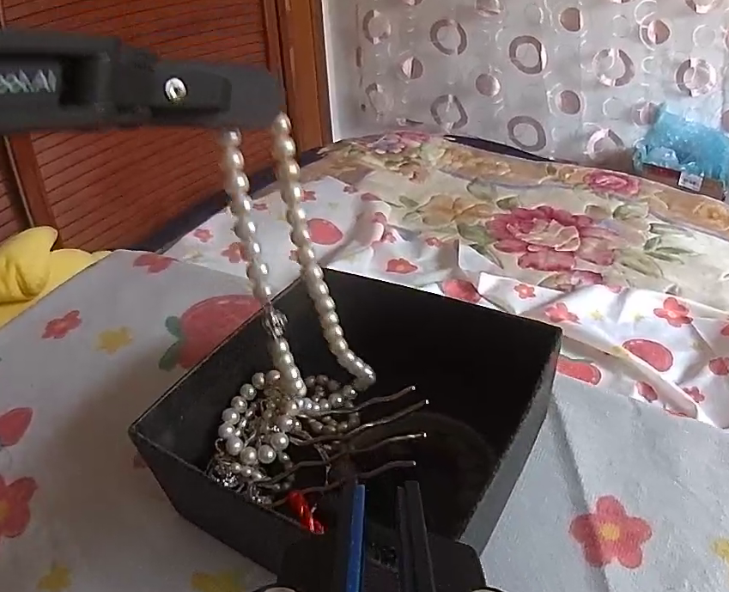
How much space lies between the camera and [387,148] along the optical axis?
1360 millimetres

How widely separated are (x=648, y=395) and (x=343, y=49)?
6.691ft

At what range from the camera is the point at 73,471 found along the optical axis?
0.782ft

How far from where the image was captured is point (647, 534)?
7.13 inches

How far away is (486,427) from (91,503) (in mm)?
196

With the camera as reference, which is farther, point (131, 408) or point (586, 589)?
point (131, 408)

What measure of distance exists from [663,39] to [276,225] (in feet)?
5.042

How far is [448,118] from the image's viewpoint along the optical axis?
6.895 feet

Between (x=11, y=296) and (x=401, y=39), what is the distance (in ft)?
6.197

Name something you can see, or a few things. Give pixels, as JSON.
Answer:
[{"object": "pearl necklace", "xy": [299, 234]}, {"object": "black tray", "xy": [521, 382]}]

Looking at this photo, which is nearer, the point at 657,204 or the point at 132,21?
the point at 132,21

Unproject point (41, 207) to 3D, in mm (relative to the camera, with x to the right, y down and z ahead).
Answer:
(-577, -177, 818)

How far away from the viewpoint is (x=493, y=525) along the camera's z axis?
0.618ft

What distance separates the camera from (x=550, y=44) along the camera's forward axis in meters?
1.719

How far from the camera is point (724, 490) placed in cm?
19.1

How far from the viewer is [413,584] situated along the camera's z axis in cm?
7.8

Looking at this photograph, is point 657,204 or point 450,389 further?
point 657,204

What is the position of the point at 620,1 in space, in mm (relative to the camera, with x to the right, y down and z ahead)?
(875, -1076, 1504)
